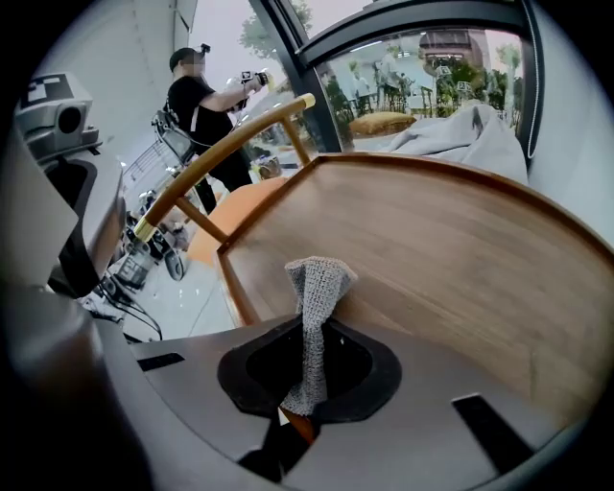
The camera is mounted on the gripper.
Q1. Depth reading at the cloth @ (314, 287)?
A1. About 93 mm

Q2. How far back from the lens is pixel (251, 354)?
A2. About 57 mm

